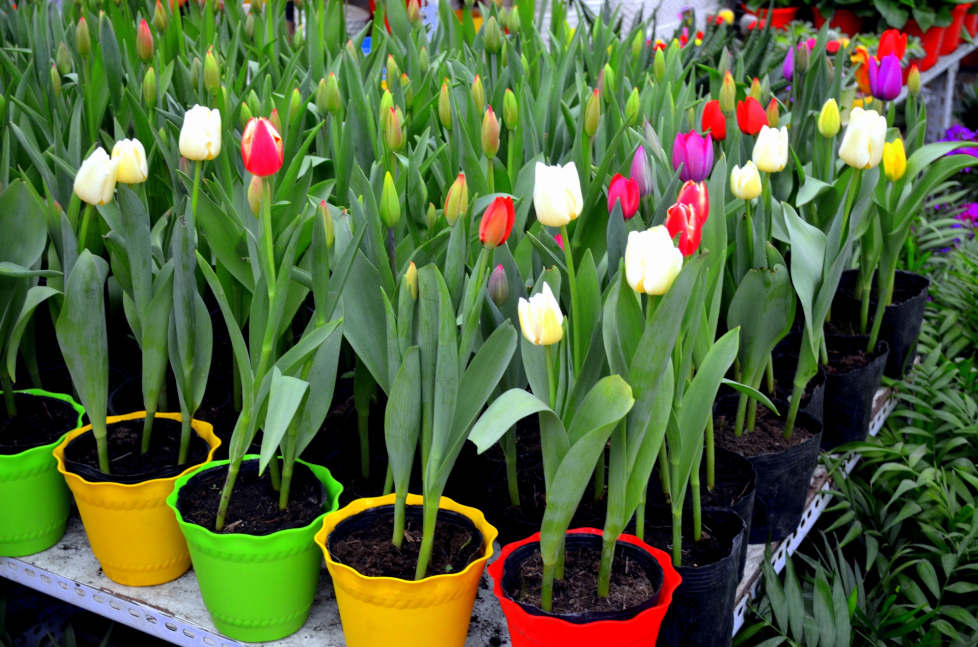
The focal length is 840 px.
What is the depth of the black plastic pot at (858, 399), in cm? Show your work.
Edges: (856, 336), (851, 441)
True size ≈ 16.1 cm
Apparent size = sqrt((856 - 851)^2 + (441 - 336)^2) = 105 px
Distance from the camera = focal length * true size / apparent size = 840 * 16.1 / 105 = 128.8 cm
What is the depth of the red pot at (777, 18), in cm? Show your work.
Edges: (741, 6), (797, 10)
True size ≈ 25.8 cm
Apparent size = sqrt((797 - 741)^2 + (10 - 6)^2) = 56 px
Distance from the camera = focal length * true size / apparent size = 840 * 25.8 / 56 = 387.0 cm
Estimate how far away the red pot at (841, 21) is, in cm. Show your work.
Edges: (813, 18), (862, 24)
True size ≈ 22.9 cm
Apparent size = sqrt((862 - 813)^2 + (24 - 18)^2) = 49 px
Distance from the camera = focal length * true size / apparent size = 840 * 22.9 / 49 = 392.6 cm
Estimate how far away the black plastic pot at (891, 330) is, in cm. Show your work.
Edges: (896, 271), (896, 378)
True size ≈ 19.0 cm
Apparent size = 378 - 271 = 107 px
Distance from the camera = focal length * true size / apparent size = 840 * 19.0 / 107 = 149.2 cm
